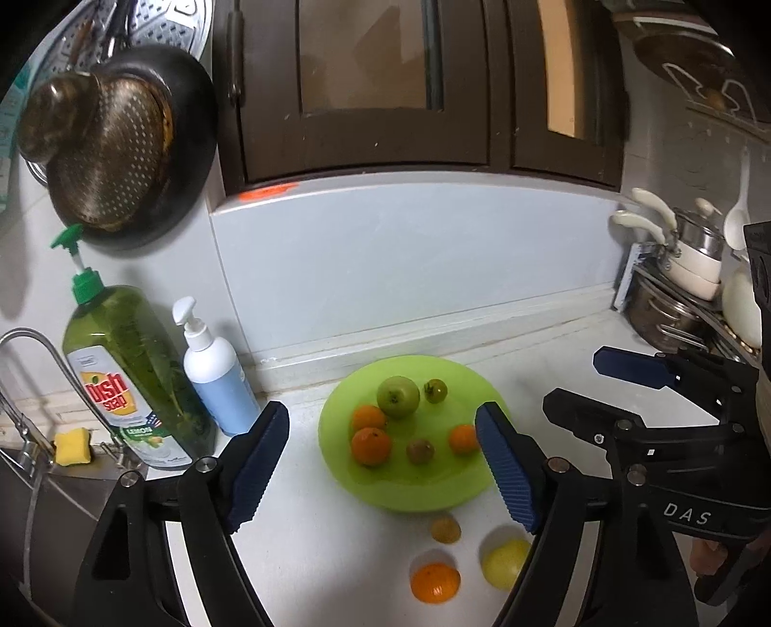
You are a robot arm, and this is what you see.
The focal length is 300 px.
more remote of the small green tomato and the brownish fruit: The small green tomato.
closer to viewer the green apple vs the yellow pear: The yellow pear.
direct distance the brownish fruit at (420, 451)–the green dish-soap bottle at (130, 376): 29 centimetres.
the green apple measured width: 5 centimetres.
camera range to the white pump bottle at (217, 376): 26 centimetres.
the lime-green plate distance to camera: 26 centimetres.
